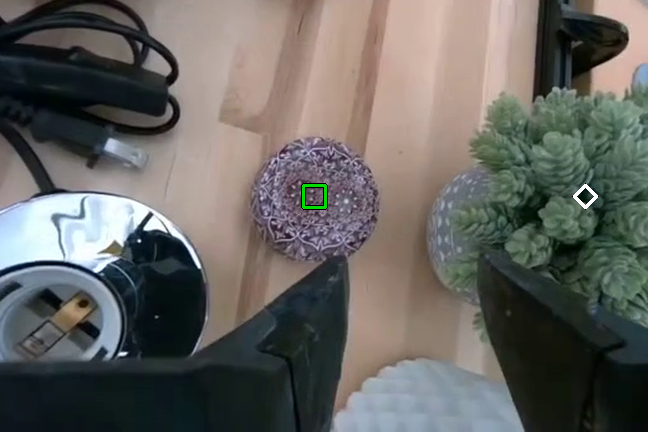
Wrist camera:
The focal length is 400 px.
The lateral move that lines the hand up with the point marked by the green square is 3.8 cm to the left.
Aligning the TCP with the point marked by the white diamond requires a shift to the right.
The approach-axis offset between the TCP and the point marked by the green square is 8.7 cm.
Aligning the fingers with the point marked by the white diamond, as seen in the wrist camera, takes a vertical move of 0.2 cm up.
